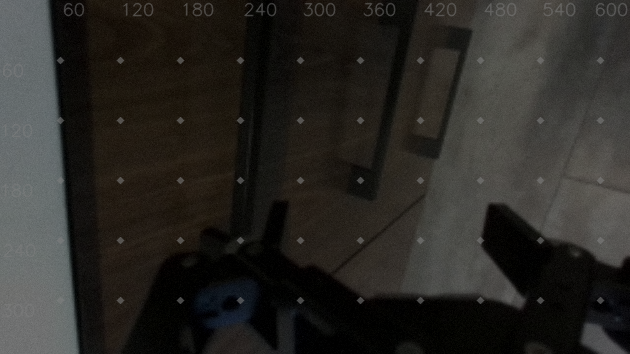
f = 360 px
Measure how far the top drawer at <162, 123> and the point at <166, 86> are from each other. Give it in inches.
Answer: around 0.7 inches
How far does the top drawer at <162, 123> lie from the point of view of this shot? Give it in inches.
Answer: around 7.2 inches
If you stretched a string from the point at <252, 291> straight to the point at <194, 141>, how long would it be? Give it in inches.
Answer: around 4.6 inches
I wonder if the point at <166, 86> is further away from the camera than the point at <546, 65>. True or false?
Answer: false
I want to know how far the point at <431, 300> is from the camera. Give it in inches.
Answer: around 3.7 inches
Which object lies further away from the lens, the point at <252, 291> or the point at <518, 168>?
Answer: the point at <518, 168>
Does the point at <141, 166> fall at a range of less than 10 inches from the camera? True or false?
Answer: true
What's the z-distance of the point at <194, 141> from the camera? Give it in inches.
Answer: around 8.0 inches
